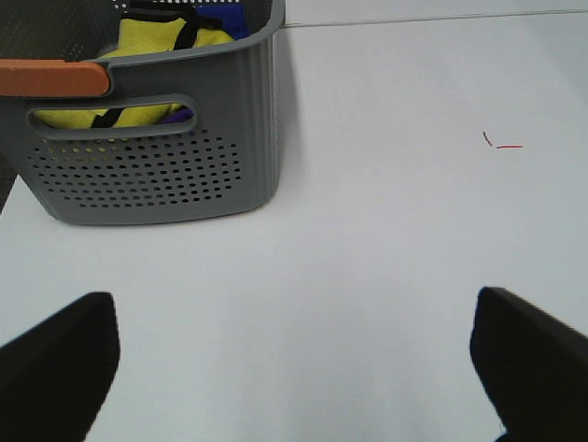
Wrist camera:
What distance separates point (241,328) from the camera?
That's 371mm.
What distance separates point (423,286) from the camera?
That's 388mm.
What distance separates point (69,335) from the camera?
That's 98mm.
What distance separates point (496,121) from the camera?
That's 508mm.
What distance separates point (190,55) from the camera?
That's 286mm.
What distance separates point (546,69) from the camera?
That's 562mm.
